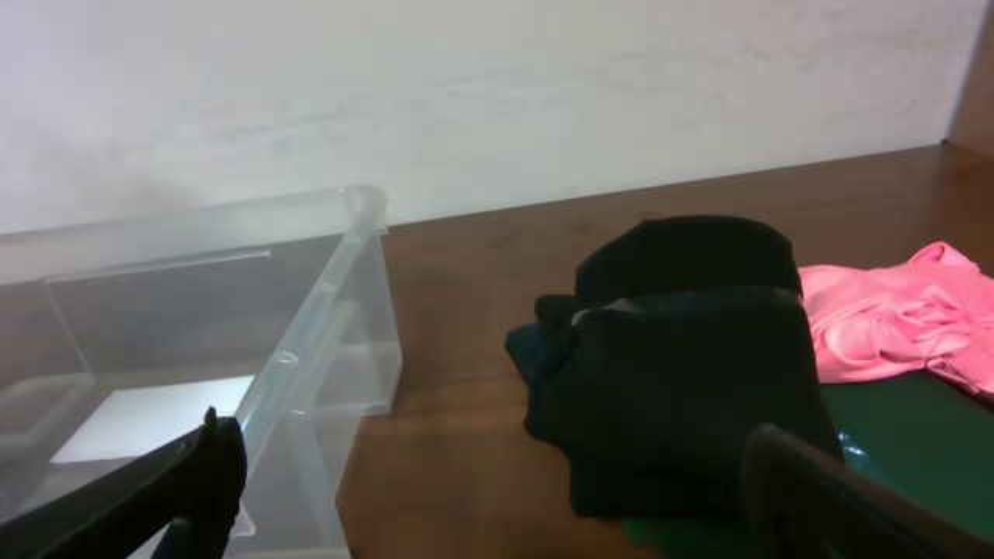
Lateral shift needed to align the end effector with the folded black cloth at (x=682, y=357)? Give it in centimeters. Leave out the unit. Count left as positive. -8.3
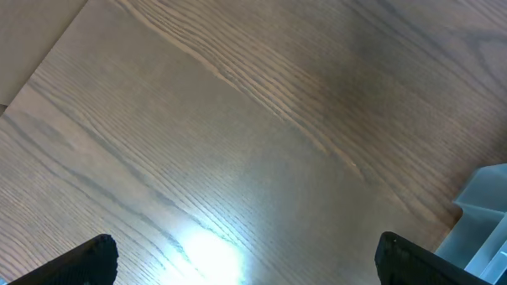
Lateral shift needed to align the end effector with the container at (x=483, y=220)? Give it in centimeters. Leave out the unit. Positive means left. -29.9
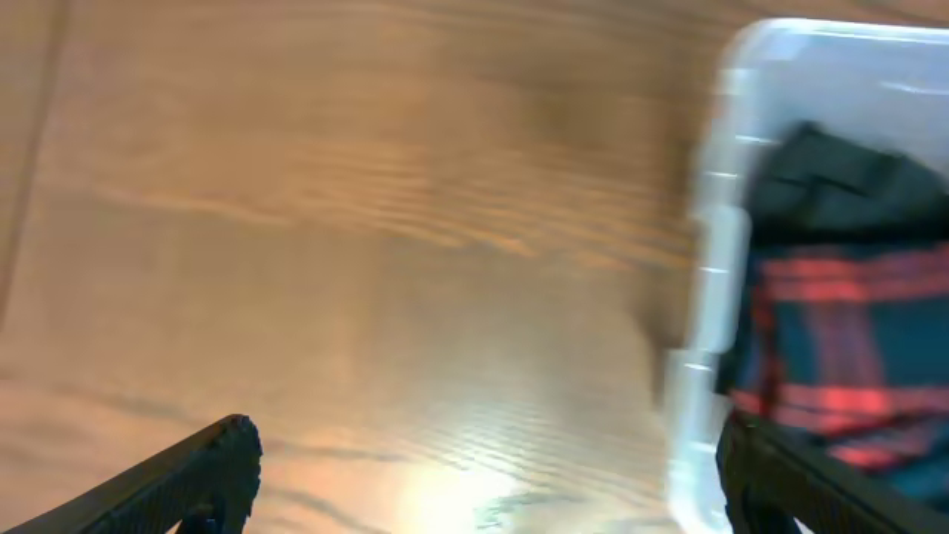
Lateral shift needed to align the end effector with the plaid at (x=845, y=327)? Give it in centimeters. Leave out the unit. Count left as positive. -21.4
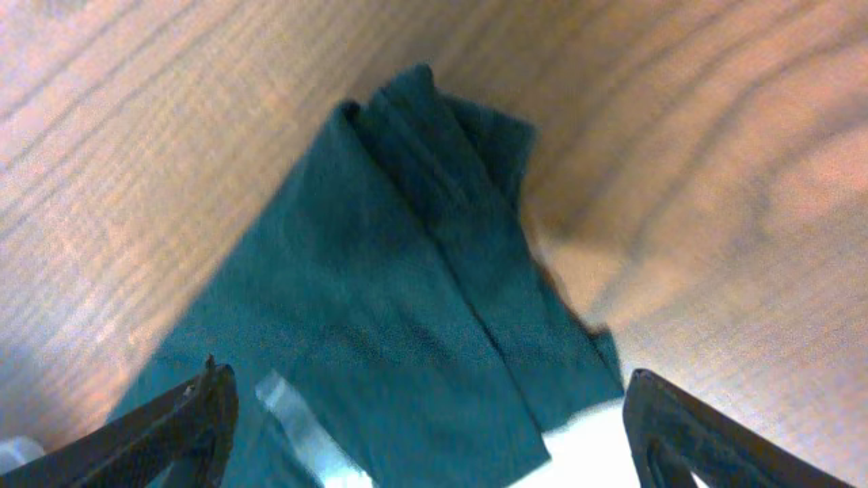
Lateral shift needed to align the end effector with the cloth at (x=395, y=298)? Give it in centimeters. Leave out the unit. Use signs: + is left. +1.3
